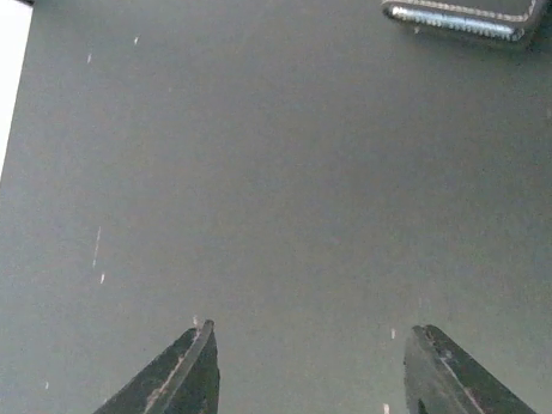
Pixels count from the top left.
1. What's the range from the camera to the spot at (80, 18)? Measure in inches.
About 19.9in.
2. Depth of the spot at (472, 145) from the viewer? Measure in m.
About 0.195m.
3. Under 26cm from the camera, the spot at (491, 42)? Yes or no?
Yes.
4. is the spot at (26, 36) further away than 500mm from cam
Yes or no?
Yes.
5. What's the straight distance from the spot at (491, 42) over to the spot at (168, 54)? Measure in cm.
About 25.6cm.
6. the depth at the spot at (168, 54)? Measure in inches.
About 14.6in.
